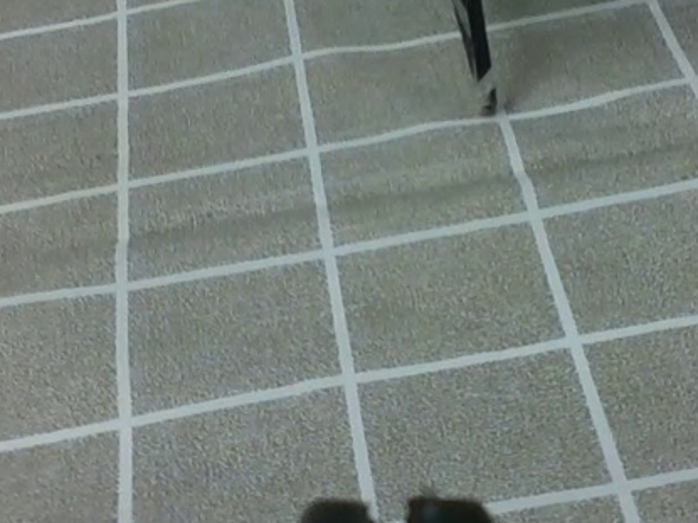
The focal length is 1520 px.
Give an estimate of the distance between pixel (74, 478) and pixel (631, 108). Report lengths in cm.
15.9
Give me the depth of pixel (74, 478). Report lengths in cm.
30.5
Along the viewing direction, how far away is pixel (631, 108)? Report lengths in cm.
36.5
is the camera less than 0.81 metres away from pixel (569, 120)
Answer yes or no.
yes
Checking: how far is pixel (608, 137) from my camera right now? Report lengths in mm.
359
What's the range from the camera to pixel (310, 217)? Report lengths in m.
0.353
